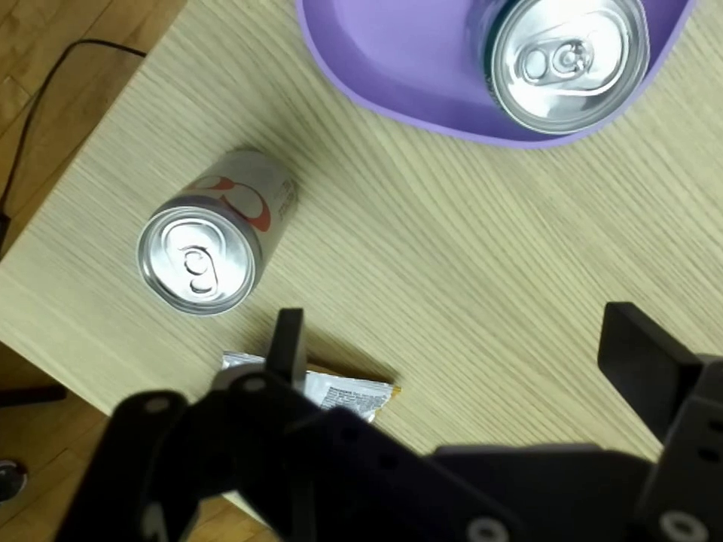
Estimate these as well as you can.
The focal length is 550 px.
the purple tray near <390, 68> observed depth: 299 millimetres
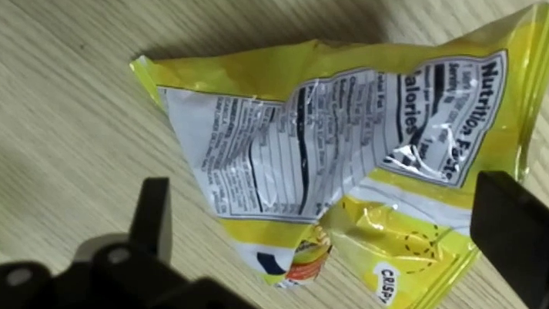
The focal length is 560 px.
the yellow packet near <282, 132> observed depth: 190 millimetres
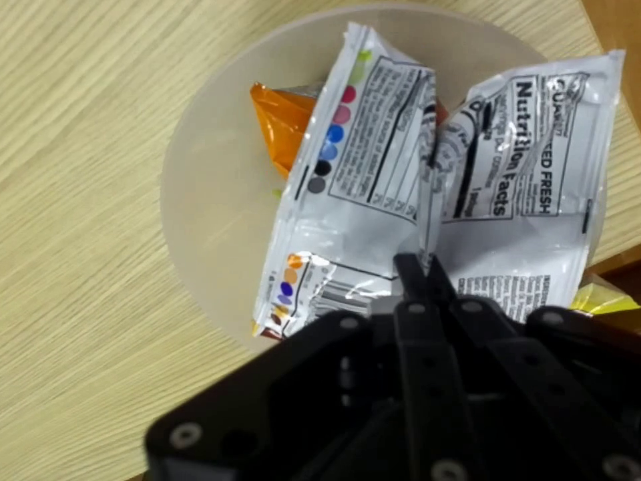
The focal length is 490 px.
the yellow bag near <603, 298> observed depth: 223 millimetres
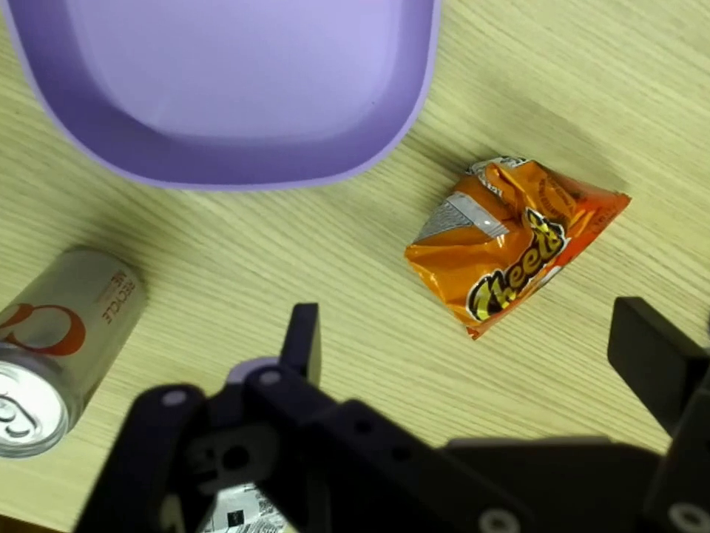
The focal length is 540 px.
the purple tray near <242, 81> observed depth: 271 millimetres
